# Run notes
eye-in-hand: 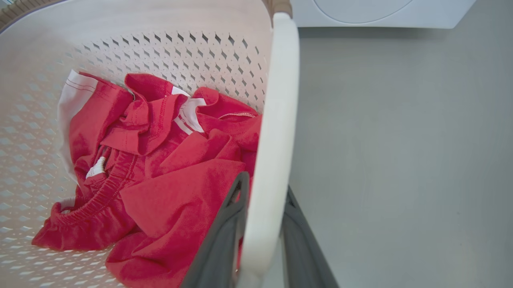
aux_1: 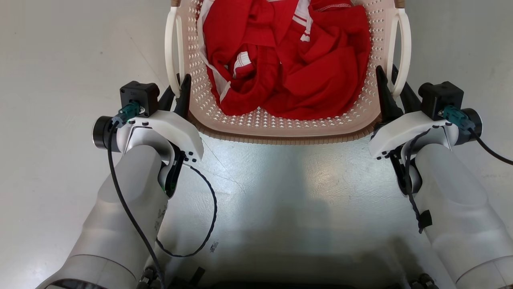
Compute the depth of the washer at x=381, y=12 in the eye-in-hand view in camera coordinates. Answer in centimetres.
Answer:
19.7
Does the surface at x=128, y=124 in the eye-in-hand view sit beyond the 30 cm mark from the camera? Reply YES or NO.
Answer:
NO
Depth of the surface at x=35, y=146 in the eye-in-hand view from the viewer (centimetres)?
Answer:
18.8
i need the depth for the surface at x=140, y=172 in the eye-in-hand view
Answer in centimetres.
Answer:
19.9
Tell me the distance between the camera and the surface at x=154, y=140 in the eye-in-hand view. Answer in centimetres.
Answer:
20.0
